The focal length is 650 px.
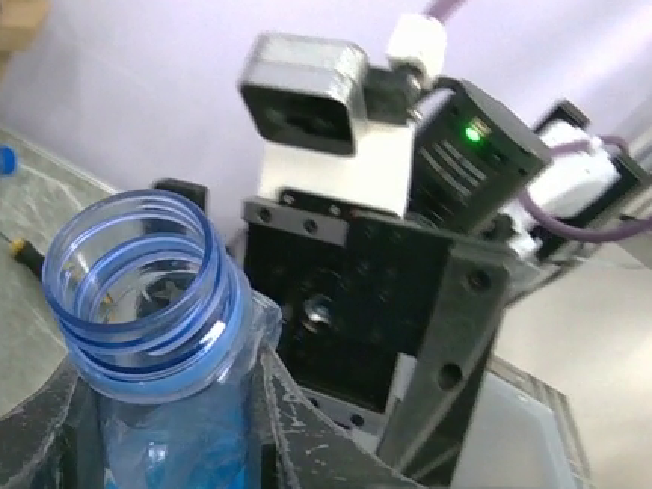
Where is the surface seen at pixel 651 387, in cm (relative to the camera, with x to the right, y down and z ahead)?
(52.6, 23.7, 116.2)

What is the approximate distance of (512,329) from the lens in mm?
1064

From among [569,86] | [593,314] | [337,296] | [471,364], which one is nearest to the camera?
[471,364]

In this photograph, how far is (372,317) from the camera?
257mm

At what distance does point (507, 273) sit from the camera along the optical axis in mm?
225

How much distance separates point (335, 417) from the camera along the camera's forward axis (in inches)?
10.78

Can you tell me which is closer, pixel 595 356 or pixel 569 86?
pixel 569 86

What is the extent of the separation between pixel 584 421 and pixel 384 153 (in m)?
1.085

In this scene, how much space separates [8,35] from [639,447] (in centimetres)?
122.6

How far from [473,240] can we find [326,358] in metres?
0.081

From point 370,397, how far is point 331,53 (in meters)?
0.139

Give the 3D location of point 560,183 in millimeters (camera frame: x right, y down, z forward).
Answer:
(164, -43, 503)

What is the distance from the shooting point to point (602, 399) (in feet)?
3.832

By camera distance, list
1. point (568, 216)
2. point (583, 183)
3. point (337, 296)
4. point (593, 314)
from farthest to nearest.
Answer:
point (593, 314)
point (568, 216)
point (583, 183)
point (337, 296)

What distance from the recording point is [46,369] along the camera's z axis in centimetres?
51.6

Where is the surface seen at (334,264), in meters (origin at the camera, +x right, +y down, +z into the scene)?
(0.002, 0.008, 0.266)

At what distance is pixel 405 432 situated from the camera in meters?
0.219

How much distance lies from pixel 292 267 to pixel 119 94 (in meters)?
0.534

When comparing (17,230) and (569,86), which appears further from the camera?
(569,86)

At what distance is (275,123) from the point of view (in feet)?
0.813

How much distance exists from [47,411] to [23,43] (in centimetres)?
52.5

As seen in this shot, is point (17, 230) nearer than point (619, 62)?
Yes

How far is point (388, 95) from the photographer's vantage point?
0.777 feet
